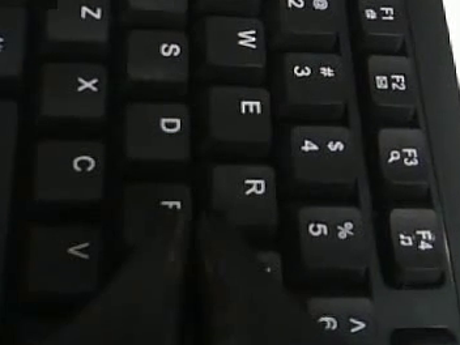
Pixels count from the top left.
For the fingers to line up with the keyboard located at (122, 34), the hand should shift 1.6 cm to the left.
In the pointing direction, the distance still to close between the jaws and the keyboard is 5.2 cm.
